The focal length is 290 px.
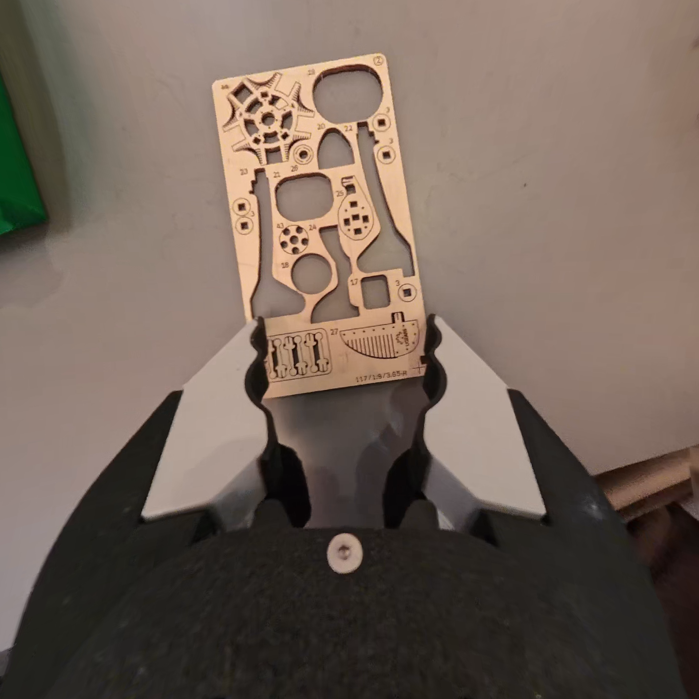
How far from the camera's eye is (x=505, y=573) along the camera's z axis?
4.7 centimetres

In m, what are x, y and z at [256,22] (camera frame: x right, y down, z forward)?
(-0.049, -0.172, 0.154)

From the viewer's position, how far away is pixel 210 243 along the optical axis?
154mm

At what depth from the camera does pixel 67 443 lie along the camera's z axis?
0.154 metres

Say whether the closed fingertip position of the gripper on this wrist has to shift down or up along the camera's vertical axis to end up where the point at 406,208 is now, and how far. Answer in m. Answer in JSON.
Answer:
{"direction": "up", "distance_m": 0.057}

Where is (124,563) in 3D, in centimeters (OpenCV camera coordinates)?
(-4.0, 3.8, 5.2)

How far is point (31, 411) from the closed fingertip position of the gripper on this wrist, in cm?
17.4

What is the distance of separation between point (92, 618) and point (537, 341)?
177 millimetres

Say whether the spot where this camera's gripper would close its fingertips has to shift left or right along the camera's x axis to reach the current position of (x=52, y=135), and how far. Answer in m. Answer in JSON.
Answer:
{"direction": "left", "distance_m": 0.158}

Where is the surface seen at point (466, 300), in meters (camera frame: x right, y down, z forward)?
(0.060, -0.025, 0.151)

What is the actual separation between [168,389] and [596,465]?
223 millimetres

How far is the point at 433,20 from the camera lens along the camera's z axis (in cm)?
15.2

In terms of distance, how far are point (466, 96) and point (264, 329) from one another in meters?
0.157

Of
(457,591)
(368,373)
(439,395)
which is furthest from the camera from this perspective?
(368,373)

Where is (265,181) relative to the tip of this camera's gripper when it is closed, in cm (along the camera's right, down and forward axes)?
(-4.4, -7.3, 0.1)

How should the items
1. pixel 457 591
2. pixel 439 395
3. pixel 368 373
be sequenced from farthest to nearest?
1. pixel 368 373
2. pixel 439 395
3. pixel 457 591

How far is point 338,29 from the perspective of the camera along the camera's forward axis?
153 millimetres

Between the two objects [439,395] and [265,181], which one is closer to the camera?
[439,395]

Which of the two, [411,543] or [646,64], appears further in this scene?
[646,64]

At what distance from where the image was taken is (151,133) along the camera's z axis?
15.5cm

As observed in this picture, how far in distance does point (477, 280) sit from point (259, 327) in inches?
4.35

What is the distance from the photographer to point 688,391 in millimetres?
147

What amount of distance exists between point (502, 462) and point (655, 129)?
0.199m

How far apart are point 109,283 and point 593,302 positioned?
25.1 centimetres

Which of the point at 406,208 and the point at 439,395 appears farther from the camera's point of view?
the point at 406,208

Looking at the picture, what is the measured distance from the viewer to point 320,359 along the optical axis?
0.489ft

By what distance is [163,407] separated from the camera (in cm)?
8.3
